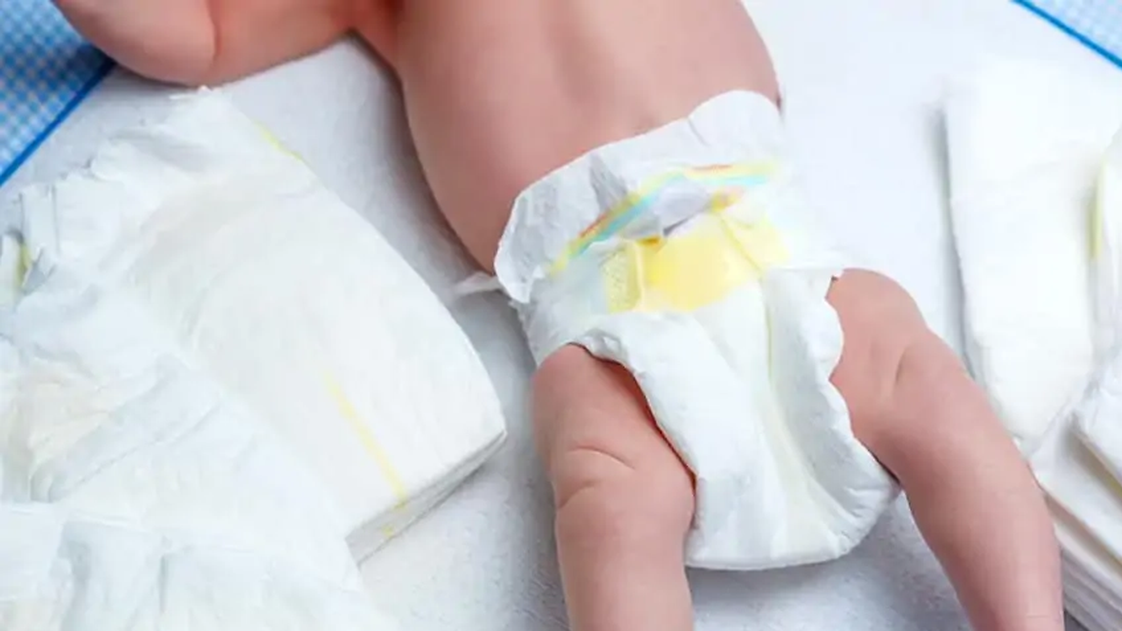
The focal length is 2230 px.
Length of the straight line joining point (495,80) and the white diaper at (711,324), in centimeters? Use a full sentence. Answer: Taking depth into account, point (495,80) and the white diaper at (711,324) are 13.4 centimeters apart.
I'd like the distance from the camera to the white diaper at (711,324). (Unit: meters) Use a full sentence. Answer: The range from the camera to the white diaper at (711,324) is 0.814 meters.
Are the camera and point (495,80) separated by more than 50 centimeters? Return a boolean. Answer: true
